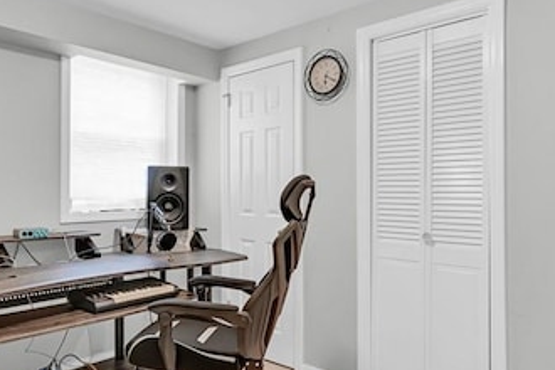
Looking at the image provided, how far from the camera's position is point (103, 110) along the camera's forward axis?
326cm

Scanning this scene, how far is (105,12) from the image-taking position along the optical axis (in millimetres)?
2842

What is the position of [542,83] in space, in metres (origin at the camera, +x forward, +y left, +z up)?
(2.22, -1.18, 0.46)

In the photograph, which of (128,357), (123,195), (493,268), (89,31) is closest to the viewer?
(128,357)

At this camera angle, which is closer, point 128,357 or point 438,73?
point 128,357

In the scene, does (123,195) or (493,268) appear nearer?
(493,268)

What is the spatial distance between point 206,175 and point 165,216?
0.73m

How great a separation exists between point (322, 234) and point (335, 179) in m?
0.36

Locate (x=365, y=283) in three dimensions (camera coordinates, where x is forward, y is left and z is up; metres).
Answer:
(2.82, -0.51, -0.58)

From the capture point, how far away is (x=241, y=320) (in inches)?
71.9

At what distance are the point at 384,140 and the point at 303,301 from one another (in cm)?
116

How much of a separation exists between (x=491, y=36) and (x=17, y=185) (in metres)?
2.68

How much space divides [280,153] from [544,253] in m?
1.65

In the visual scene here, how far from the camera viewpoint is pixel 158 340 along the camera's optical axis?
6.27 ft

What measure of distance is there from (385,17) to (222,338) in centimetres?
195

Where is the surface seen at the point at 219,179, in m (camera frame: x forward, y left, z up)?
(3.64, 0.46, 0.04)

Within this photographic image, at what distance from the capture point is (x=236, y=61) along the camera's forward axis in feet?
11.6

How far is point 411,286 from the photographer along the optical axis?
2671mm

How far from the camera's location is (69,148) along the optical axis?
300 cm

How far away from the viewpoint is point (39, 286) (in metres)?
1.93

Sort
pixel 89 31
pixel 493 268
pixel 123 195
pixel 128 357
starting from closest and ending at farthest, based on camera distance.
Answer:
1. pixel 128 357
2. pixel 493 268
3. pixel 89 31
4. pixel 123 195

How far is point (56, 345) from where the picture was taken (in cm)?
291
